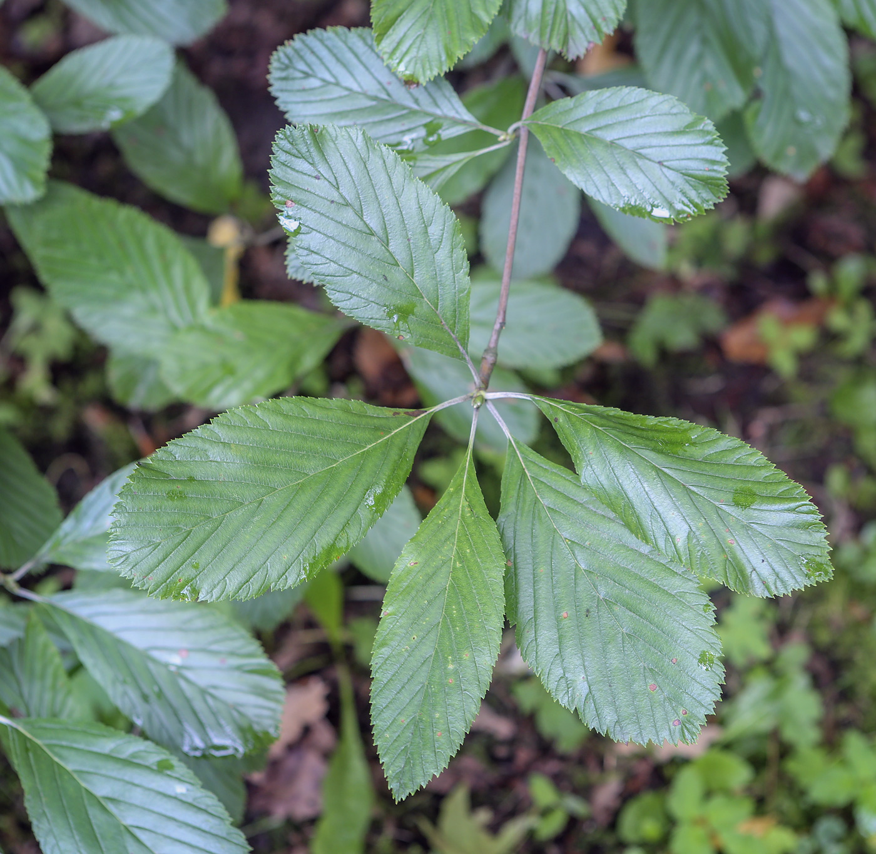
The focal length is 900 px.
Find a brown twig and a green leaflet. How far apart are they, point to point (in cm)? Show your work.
Brown twig: pixel (514, 221), depth ~ 22.4 cm
Green leaflet: pixel (437, 636), depth ~ 20.4 cm
Difference in the image plane ~ 10.0 cm
Depth difference = 22.4 - 20.4 = 2.0 cm
Straight-line distance = sqrt(difference in the image plane**2 + depth difference**2) = sqrt(10.0**2 + 2.0**2) = 10.2 cm
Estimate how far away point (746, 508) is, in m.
0.20
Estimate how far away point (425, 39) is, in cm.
21.6
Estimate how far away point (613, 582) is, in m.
0.21
